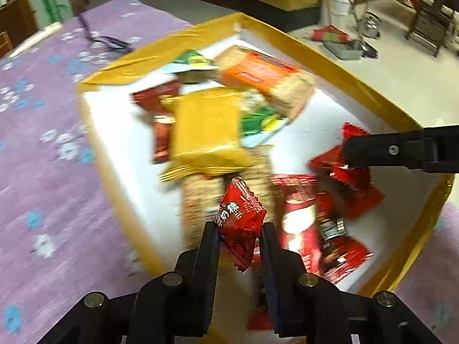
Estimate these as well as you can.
Of the pair the yellow packet at (206, 129) and the orange biscuit pack at (267, 78), the one farther out is the orange biscuit pack.
The camera is separated from the red candy at (239, 217) by 108 mm.
Measured point to point, the orange biscuit pack at (267, 78) and the yellow packet at (206, 129) are 109 mm apart.
For the yellow packet at (206, 129), the width is 50 mm.
